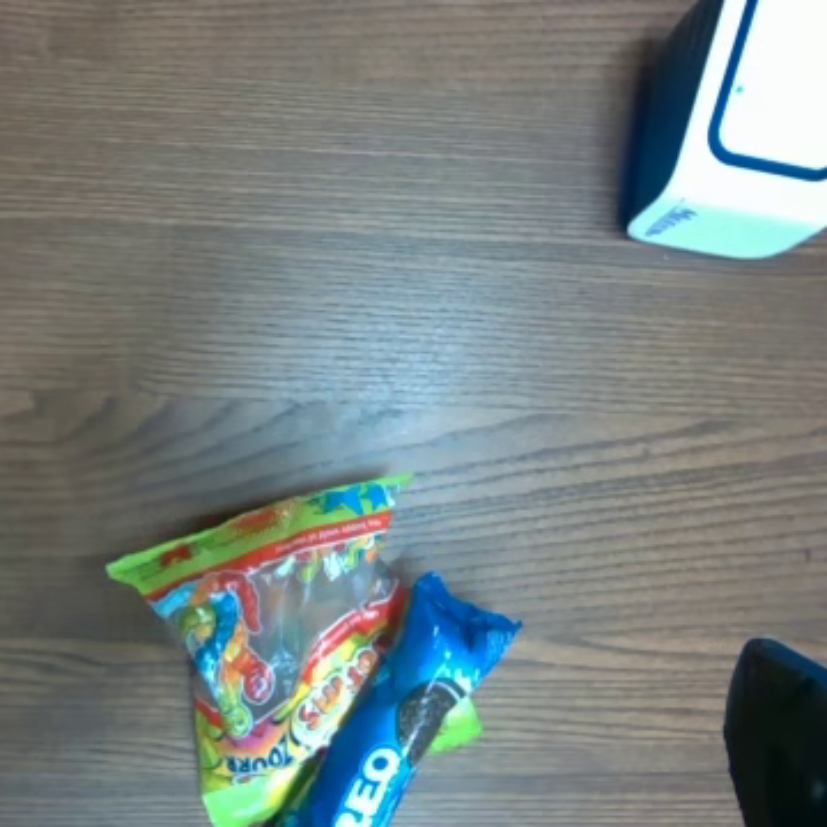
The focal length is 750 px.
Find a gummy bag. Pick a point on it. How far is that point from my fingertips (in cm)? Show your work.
Where the fingertips would meet: at (318, 680), depth: about 9.5 cm
Gummy bag: at (272, 589), depth: about 32.9 cm
Forward = object depth - fingertip depth = 32.9 - 9.5 = 23.4 cm
Right of the fingertips: about -2.3 cm
Down from the fingertips: about 4.3 cm
Total distance = sqrt(forward^2 + right^2 + down^2) = sqrt(23.4^2 + (-2.3)^2 + 4.3^2) = 23.9 cm
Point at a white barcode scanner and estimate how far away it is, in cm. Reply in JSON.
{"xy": [773, 70], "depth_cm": 33.9}
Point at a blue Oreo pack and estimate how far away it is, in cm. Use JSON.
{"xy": [451, 644], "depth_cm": 33.9}
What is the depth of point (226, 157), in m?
0.39
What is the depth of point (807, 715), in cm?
7.1
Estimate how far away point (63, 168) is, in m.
0.38
